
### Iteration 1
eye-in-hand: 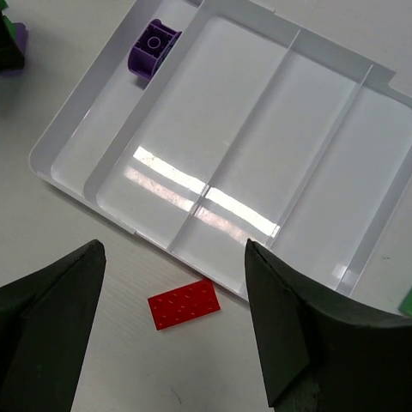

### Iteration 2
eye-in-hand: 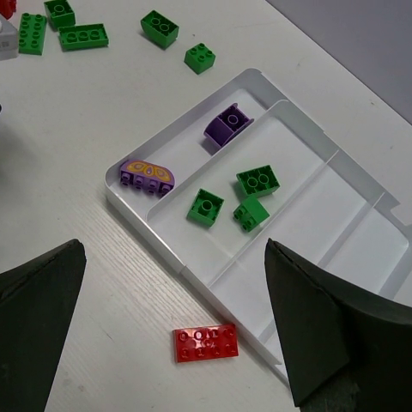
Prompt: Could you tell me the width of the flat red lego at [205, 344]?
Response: About 3.0 cm, judging by the image.

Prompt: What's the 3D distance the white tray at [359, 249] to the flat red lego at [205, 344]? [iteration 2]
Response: They're about 24.1 cm apart.

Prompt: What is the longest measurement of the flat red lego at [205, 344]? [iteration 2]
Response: It's about 6.5 cm long.

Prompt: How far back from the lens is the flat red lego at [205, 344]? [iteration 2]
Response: Maybe 34.0 cm.

